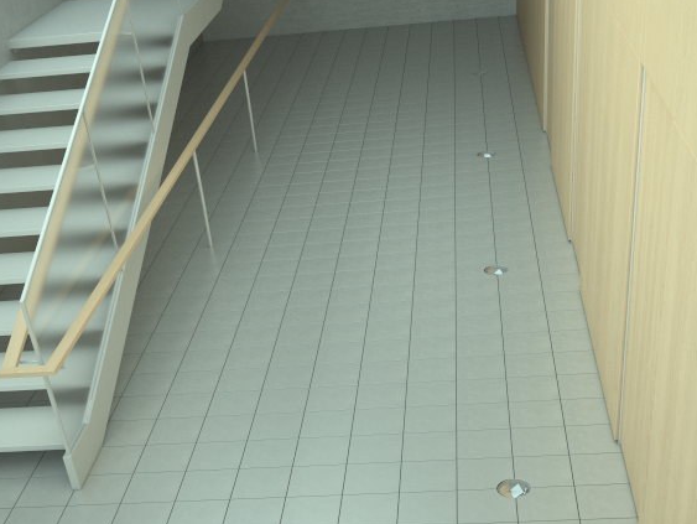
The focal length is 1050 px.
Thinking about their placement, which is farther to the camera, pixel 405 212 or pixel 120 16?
pixel 405 212

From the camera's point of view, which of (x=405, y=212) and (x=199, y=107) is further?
(x=199, y=107)

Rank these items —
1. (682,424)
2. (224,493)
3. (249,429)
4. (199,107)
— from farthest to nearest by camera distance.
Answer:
(199,107) → (249,429) → (224,493) → (682,424)

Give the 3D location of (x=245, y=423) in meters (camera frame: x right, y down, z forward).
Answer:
(-0.65, 0.99, 6.70)

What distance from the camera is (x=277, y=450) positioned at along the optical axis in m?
6.35

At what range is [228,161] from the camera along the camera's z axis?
39.1ft

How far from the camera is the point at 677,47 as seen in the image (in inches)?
172

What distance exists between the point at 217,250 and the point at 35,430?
3.31 metres

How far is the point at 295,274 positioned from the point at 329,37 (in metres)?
8.77

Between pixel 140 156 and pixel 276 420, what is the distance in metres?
2.52

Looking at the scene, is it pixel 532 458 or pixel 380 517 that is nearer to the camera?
pixel 380 517

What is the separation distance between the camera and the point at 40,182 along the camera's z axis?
8426 millimetres

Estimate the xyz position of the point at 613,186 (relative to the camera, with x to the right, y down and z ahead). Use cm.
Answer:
(147, -40, 619)

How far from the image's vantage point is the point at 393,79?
567 inches

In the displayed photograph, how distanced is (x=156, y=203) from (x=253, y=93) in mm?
6634

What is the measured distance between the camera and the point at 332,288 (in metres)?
8.56

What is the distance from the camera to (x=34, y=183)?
841 centimetres

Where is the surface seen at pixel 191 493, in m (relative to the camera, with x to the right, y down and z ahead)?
(-0.91, 1.29, 5.99)

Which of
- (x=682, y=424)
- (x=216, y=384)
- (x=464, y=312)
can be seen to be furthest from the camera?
(x=464, y=312)

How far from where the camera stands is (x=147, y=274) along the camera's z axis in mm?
9200

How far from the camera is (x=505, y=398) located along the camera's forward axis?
6.67 m

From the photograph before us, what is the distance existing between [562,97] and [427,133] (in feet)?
9.39

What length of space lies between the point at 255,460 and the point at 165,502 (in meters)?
0.63
